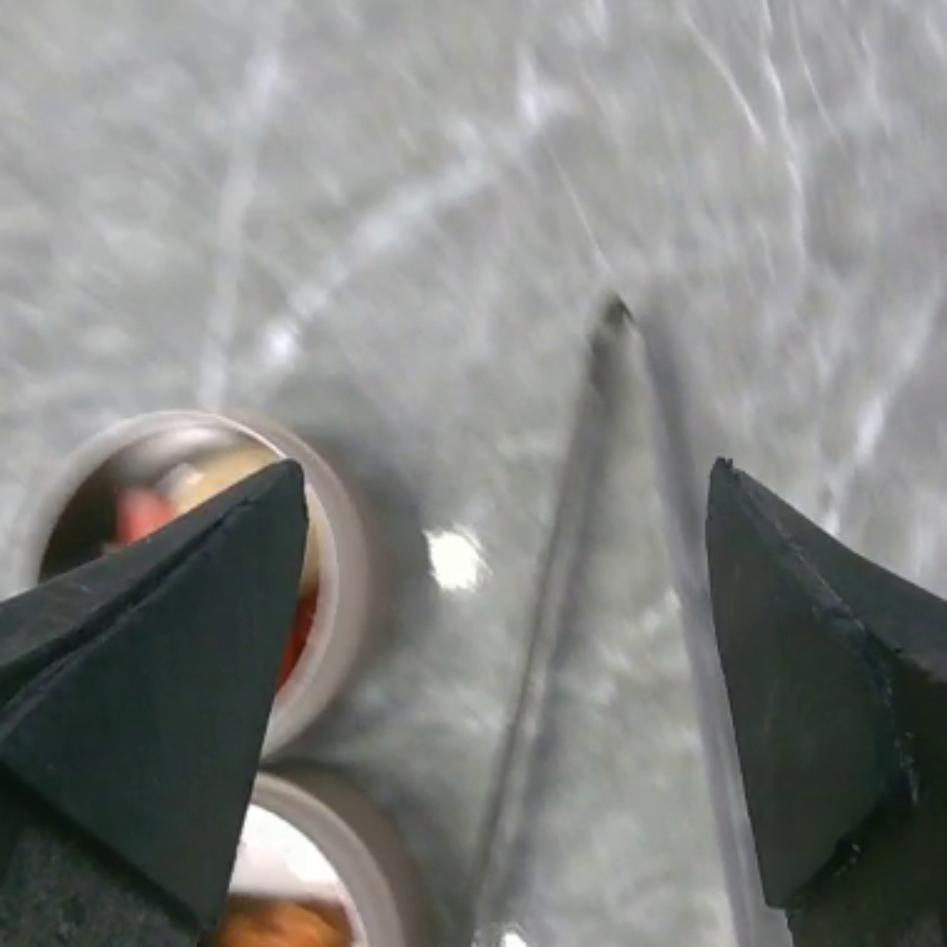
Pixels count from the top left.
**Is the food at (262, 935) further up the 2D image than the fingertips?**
no

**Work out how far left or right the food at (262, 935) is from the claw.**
left by 7.9 cm

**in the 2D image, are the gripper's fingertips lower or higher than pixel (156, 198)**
lower

